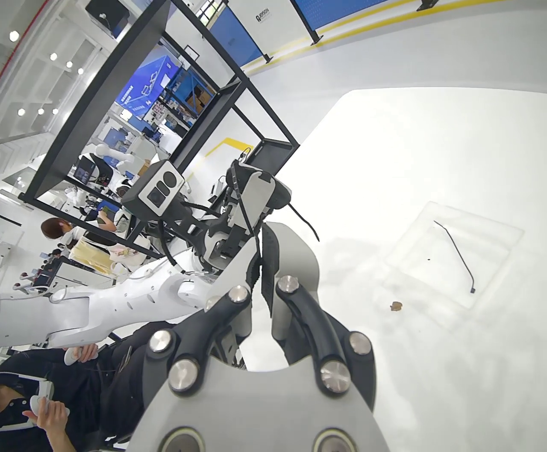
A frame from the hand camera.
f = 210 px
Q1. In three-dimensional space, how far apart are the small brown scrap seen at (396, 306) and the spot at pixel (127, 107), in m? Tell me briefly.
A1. Roughly 4.46 m in a straight line.

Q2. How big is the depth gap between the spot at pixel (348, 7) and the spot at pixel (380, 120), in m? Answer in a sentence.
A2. It's 1.66 m farther away.

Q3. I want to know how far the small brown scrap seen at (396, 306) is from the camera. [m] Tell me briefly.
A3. 0.25 m or so.

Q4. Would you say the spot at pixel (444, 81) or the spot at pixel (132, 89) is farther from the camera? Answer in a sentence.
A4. The spot at pixel (132, 89) is the more distant one.

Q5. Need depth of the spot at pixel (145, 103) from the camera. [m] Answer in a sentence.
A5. The camera is 3.28 m from the spot at pixel (145, 103).

